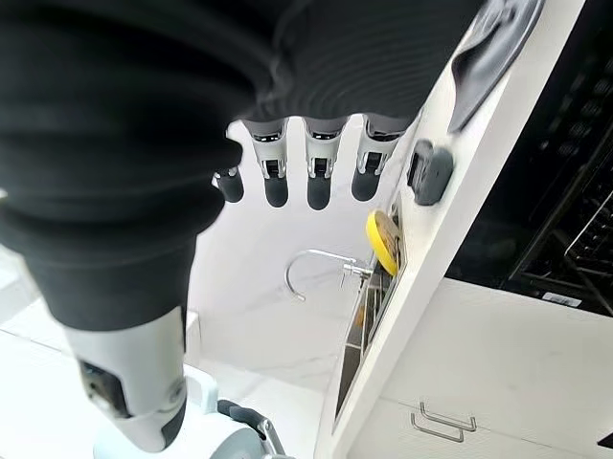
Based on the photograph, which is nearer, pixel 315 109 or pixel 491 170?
pixel 315 109

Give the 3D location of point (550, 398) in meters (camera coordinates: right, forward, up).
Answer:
(0.487, 0.566, -0.291)

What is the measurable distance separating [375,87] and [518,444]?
2.995ft

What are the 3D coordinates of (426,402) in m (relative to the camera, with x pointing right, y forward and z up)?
(0.297, 0.668, -0.348)

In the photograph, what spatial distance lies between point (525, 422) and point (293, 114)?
32.73 inches

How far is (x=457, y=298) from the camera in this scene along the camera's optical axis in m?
0.490

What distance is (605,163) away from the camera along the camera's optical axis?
0.343m

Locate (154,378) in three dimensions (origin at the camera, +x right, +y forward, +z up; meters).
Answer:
(-0.030, 0.067, -0.030)

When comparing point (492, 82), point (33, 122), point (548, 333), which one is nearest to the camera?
point (33, 122)

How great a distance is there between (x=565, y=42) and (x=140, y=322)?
1.404 ft

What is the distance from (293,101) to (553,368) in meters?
0.686

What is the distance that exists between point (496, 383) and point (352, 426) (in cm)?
34.0

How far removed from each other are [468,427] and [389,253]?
43.8cm

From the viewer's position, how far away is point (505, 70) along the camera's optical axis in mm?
308

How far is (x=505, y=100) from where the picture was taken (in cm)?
30.5

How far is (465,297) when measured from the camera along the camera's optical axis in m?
0.486

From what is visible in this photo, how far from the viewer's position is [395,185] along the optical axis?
88.9 centimetres

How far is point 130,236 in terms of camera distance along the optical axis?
0.163 ft

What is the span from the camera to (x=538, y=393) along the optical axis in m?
0.566

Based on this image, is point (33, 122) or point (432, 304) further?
point (432, 304)

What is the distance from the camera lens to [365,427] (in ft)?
2.602

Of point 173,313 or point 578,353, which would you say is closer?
point 173,313

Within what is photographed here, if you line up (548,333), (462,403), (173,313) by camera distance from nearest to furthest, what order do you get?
(173,313) < (548,333) < (462,403)
